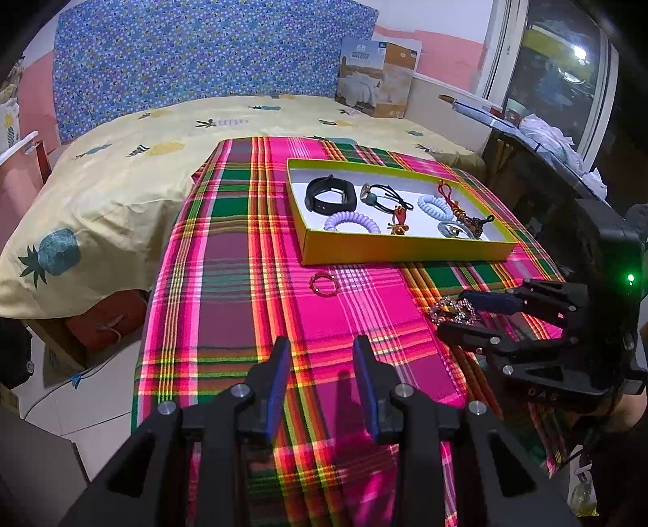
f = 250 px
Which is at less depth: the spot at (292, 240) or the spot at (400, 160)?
spot at (292, 240)

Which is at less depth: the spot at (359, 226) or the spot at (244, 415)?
spot at (244, 415)

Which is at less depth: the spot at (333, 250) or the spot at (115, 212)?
spot at (333, 250)

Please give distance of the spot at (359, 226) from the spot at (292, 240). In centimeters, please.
7.3

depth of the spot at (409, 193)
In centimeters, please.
33.2

